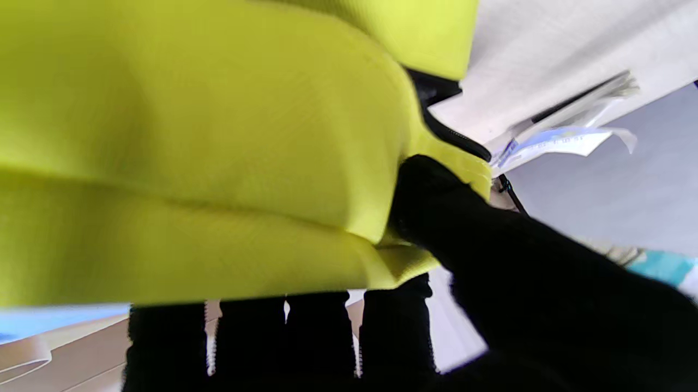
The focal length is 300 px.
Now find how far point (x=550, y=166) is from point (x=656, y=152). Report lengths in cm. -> 25.7 cm
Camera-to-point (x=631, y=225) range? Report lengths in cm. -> 88.5 cm
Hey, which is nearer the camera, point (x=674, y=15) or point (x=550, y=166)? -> point (x=674, y=15)
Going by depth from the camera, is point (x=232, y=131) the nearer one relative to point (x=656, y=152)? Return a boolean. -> true
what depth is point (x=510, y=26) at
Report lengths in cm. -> 18.5 cm
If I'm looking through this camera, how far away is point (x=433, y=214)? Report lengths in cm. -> 7.8 cm
